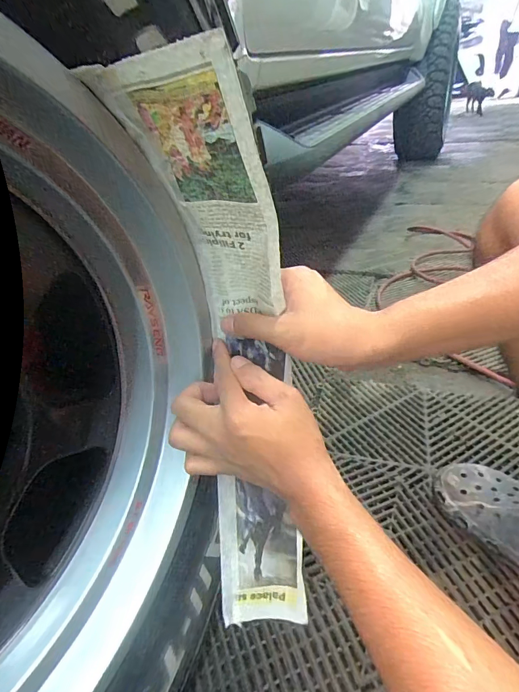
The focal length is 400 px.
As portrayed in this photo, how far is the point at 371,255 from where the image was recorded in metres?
1.361

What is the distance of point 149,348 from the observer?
0.372 meters

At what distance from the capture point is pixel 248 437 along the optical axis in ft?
1.023

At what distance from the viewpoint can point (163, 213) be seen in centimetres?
30.0

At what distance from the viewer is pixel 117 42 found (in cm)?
20.9

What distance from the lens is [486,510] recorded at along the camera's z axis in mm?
513

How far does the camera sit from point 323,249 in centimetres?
144.2

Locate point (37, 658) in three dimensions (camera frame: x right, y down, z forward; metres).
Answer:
(-0.171, 0.240, 0.303)

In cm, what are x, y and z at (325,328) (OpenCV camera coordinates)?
(5.2, -1.4, 31.2)

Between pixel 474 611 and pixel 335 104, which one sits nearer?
pixel 474 611

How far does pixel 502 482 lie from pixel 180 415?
0.473 meters

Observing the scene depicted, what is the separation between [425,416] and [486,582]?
30.3 cm

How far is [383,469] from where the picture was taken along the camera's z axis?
2.118 ft

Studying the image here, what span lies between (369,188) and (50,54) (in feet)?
6.957

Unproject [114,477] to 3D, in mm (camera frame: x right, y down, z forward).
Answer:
(-137, 125, 374)

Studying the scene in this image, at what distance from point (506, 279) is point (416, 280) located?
3.143 feet

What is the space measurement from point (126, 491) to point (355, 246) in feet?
4.205

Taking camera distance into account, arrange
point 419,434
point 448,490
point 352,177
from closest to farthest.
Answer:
point 448,490 → point 419,434 → point 352,177

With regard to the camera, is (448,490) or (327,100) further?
(327,100)

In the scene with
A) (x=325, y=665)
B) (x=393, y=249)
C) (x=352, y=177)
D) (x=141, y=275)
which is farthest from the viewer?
(x=352, y=177)

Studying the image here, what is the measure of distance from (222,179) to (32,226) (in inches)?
5.67

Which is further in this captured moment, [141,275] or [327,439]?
[327,439]

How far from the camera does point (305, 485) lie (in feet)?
0.977
